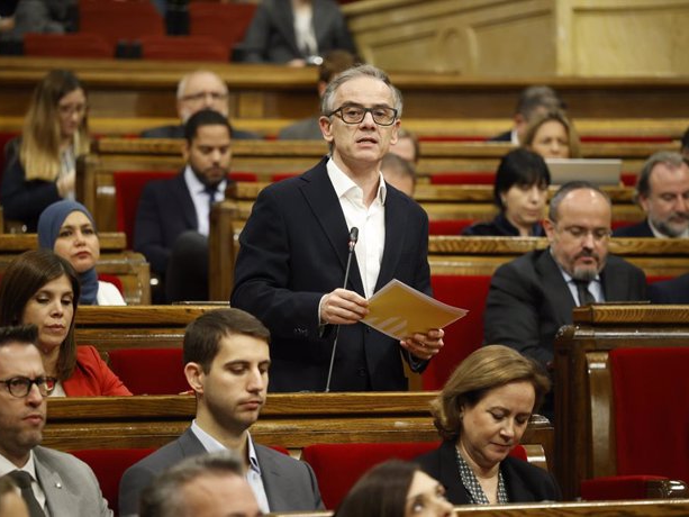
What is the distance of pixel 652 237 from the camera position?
7700 mm

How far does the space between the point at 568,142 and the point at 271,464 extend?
16.0 ft

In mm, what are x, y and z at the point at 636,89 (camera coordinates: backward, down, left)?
(-11987, -678, -1171)

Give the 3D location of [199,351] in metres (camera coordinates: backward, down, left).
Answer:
(-4.28, 0.13, 0.21)

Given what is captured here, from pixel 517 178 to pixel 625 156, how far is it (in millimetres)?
2365

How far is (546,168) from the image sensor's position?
25.1ft

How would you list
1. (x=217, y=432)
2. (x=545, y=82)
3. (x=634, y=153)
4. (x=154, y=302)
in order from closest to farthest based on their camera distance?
1. (x=217, y=432)
2. (x=154, y=302)
3. (x=634, y=153)
4. (x=545, y=82)

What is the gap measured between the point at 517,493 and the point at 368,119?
731 mm

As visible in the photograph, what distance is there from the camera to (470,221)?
813 centimetres

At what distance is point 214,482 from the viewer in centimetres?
301

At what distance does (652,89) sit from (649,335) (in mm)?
6583

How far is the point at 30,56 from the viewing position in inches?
480

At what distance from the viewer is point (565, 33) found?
500 inches

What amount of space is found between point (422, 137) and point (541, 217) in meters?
3.58

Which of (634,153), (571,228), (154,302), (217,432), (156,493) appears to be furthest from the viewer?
(634,153)

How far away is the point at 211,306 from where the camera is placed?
565cm

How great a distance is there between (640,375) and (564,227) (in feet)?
3.79

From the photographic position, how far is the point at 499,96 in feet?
39.5

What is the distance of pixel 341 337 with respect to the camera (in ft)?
16.4

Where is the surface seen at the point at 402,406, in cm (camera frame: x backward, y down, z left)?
(-475, 23, -9)

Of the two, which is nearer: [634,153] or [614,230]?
[614,230]

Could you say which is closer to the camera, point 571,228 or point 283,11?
point 571,228

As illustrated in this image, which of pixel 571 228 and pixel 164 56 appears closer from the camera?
pixel 571 228
